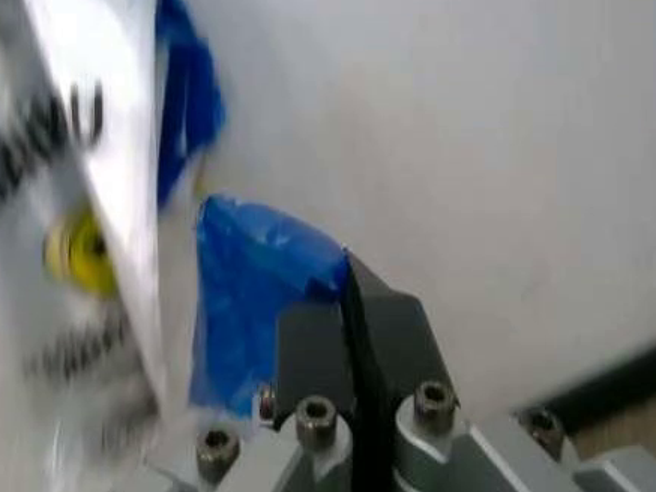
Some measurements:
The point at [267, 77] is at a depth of 40.7cm.
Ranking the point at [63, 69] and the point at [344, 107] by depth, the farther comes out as the point at [344, 107].
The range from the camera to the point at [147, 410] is 44.6cm.
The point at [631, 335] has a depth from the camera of 51.9cm.
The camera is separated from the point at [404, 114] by 42.8cm.
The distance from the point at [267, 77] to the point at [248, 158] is 5.4cm.
